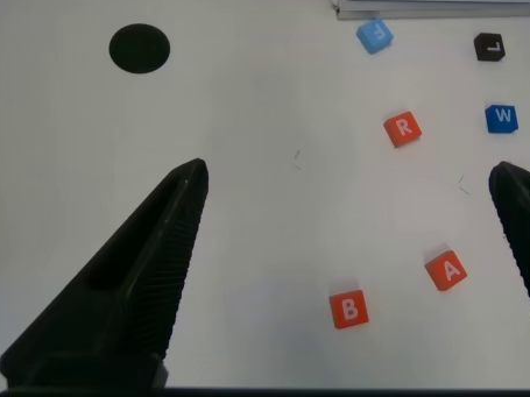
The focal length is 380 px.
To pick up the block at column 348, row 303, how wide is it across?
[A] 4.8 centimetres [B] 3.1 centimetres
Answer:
B
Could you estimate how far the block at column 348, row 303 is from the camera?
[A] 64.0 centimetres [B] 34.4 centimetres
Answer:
B
